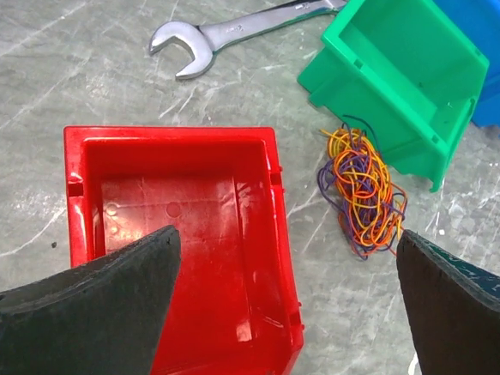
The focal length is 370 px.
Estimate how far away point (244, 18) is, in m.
0.332
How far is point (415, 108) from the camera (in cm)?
40.6
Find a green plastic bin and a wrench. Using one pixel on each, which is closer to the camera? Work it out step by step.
Green plastic bin: at (394, 75), depth ≈ 40.1 cm
Wrench: at (201, 39), depth ≈ 30.9 cm
Depths: 30.9 < 40.1
Closer to the camera: wrench
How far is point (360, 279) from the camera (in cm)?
34.3
